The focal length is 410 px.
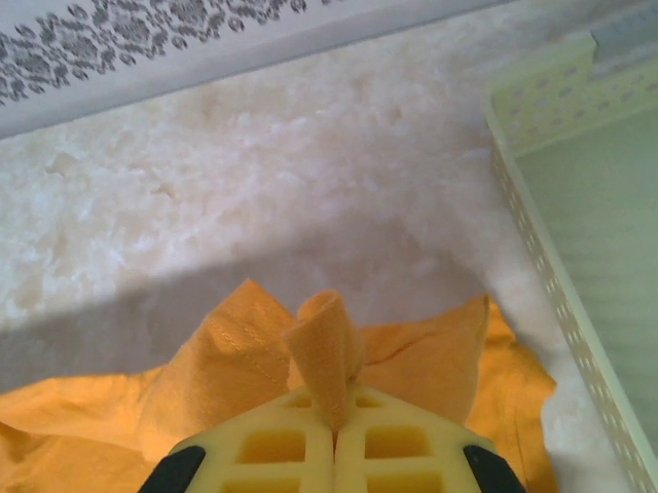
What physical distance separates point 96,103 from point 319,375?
482mm

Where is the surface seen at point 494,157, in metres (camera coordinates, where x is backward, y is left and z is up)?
(-0.276, -0.113, 0.064)

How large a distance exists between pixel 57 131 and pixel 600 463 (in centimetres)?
58.2

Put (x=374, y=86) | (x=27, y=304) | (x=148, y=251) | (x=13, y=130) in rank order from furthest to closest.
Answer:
(x=13, y=130) → (x=27, y=304) → (x=148, y=251) → (x=374, y=86)

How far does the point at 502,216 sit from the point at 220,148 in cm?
25.3

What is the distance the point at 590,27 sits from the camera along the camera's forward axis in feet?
0.981

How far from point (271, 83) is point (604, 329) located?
0.331 metres

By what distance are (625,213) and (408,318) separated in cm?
15.6

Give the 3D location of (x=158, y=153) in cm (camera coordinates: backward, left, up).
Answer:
(-40.1, 17.0, 9.7)

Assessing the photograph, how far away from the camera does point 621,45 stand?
8.42 inches

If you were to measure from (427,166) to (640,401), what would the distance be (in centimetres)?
20.0

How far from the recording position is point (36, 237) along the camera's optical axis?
0.424 meters

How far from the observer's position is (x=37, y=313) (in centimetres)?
39.5

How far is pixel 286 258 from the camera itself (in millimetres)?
326

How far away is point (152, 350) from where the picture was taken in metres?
0.342

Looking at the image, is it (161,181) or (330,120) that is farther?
(161,181)

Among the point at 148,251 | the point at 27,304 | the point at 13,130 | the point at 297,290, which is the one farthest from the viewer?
the point at 13,130

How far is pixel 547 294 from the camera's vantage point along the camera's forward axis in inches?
10.18

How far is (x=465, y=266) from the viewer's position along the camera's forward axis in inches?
11.10

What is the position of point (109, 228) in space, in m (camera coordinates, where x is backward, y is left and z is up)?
(-0.395, 0.216, 0.022)

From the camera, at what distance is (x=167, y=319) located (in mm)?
346

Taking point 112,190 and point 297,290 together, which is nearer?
point 297,290

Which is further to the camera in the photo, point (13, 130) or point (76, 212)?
point (13, 130)
